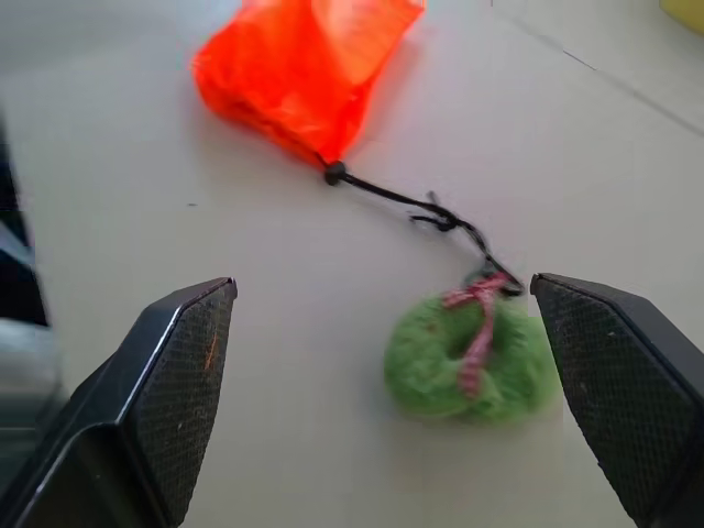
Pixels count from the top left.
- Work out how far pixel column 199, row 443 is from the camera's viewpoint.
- Maybe 75 mm.
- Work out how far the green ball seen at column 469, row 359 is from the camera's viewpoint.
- Maybe 153 mm.
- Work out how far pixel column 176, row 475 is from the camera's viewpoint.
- Maybe 67 mm.
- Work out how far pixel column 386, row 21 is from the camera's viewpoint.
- Maybe 311 mm.
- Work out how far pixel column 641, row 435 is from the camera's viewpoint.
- Maybe 65 mm.
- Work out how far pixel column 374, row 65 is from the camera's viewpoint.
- Maybe 283 mm.
